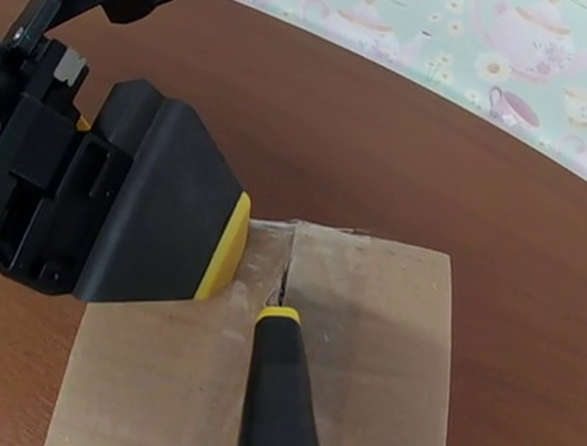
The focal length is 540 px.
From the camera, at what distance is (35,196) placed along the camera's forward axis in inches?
4.97

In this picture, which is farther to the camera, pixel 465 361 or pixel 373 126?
pixel 373 126

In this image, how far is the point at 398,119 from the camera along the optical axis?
1.599ft

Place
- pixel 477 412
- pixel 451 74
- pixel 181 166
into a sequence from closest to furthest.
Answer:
1. pixel 181 166
2. pixel 477 412
3. pixel 451 74

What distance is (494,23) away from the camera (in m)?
0.477

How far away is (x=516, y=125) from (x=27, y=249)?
54.5 centimetres

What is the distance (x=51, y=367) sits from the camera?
0.999 feet

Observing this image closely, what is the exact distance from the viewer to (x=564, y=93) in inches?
19.59

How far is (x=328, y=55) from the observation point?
20.17 inches

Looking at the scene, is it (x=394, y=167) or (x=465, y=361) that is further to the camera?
(x=394, y=167)

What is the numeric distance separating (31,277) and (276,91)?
1.217 feet

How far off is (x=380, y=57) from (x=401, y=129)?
0.125 metres

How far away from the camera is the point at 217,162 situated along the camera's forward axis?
15.2 cm

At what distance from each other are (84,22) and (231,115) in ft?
0.609

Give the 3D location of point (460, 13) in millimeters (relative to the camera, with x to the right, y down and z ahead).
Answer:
(167, -207, 486)

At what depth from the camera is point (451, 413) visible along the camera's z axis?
0.350 metres

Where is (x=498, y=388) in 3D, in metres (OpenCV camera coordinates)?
(0.154, 0.124, 0.368)

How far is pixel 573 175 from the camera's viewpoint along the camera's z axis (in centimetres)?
51.5

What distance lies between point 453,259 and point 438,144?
0.392ft

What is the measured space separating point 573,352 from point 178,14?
48.5 centimetres

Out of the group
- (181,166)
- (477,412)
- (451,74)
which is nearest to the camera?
(181,166)

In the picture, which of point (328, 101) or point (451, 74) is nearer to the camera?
point (328, 101)

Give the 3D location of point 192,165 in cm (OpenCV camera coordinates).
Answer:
(-2.8, -1.6, 14.7)
